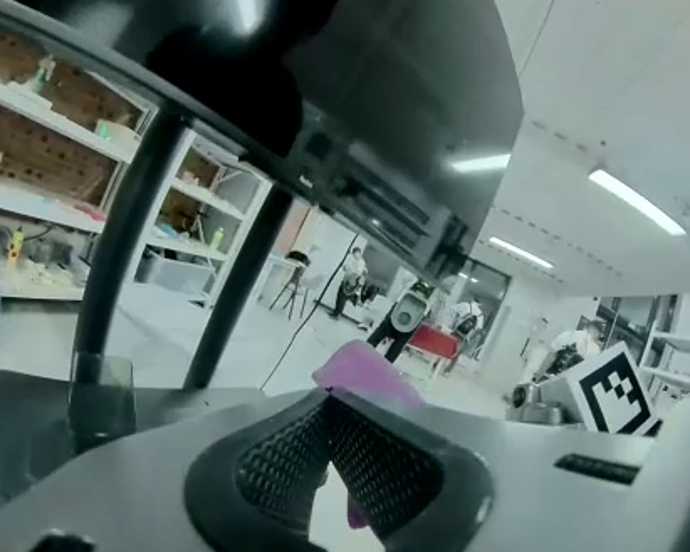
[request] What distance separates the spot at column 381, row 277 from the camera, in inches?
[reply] 241.3 in.
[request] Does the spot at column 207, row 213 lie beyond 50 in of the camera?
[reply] Yes.
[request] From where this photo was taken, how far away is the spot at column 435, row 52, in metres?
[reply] 0.350 m.
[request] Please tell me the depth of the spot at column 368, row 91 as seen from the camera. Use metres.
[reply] 0.298 m.
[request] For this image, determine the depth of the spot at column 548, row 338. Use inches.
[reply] 176.0 in.
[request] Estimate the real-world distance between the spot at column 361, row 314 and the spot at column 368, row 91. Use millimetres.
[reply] 5482 mm.
